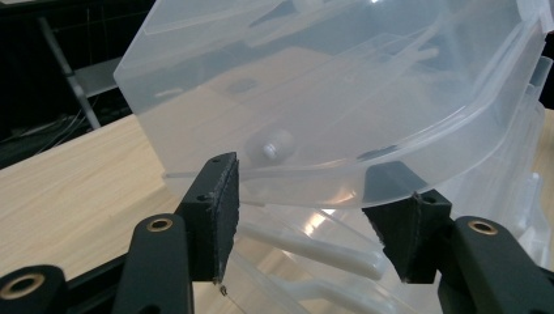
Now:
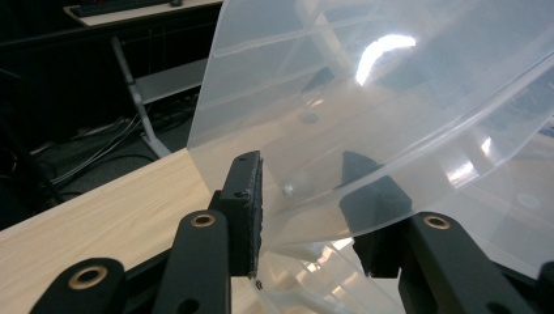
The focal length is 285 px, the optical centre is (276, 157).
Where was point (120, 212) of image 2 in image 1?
[46, 182]
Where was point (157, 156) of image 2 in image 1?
hidden
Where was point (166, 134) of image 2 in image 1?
hidden
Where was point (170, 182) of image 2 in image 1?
[103, 150]
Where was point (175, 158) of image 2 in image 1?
[110, 129]
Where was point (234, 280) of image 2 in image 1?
hidden
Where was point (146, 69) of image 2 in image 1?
[88, 61]
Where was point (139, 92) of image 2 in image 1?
[80, 84]
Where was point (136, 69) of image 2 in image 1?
[75, 60]
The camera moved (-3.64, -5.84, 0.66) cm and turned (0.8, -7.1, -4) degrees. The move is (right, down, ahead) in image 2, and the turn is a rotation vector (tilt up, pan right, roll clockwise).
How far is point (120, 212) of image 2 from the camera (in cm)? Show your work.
Same point in image 1: (46, 182)
Lens distortion: small
With the camera's turn undone = (46, 182) rotated by (-0.8, 7.1, 4) degrees = (98, 170)
Disparity in y = 170 - 212 = -42 px
Pixels from centre = 170 - 157 = 13 px
Depth = (focal length × move down - pixels from centre × move ahead) / disparity = (285 × (-5.84) - 13 × 0.66) / (-42) = (-1664.4 - 8.58) / (-42) = -1672.98 / (-42) = 39.8 cm
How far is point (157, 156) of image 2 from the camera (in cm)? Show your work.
Same point in image 1: hidden, so can't triangulate
Estimated depth ≈ 163.8 cm
